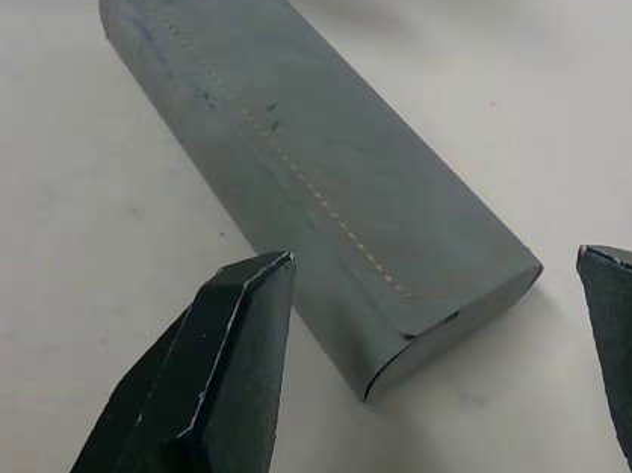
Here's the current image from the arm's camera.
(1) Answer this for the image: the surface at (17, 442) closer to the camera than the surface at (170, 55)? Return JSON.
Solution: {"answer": true}
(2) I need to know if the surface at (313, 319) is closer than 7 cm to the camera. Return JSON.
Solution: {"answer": false}
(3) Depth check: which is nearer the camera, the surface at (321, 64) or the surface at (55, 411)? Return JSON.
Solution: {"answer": "surface at (55, 411)"}
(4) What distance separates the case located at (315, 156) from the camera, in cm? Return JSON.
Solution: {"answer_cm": 14.6}
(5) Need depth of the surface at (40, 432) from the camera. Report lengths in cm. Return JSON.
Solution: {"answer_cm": 12.6}
